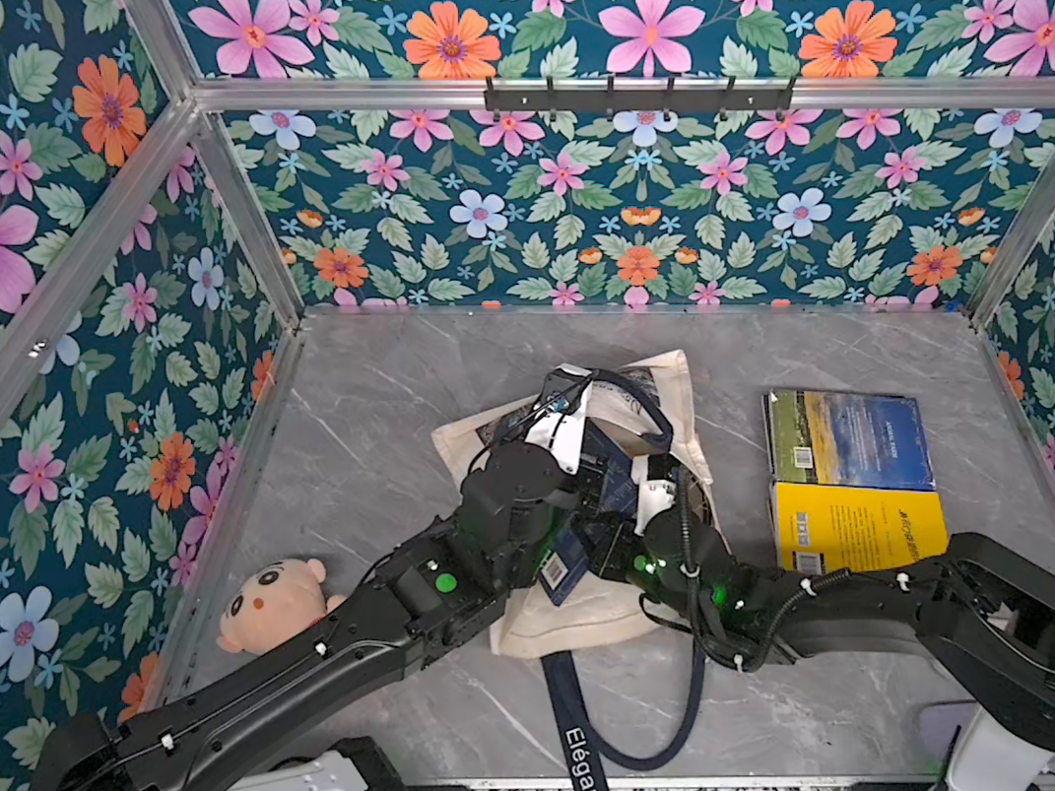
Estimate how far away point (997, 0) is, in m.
0.874
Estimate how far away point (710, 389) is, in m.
1.126
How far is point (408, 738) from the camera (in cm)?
81.1
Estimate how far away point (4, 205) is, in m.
0.682
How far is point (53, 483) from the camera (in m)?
0.751
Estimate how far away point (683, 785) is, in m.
0.784
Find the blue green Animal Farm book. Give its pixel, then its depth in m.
(814, 434), 0.994 m
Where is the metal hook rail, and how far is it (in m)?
(730, 100), 0.941 m
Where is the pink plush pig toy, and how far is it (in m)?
(260, 612), 0.813 m
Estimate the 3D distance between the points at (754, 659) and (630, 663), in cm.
25.1
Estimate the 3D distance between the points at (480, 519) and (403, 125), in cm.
68.4
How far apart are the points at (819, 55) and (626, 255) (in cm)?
41.1
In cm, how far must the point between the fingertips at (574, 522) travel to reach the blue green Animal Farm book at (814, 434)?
36.7
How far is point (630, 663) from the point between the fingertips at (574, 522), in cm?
18.4
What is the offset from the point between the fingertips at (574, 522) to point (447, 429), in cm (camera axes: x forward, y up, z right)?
5.4, 10.5, -16.1
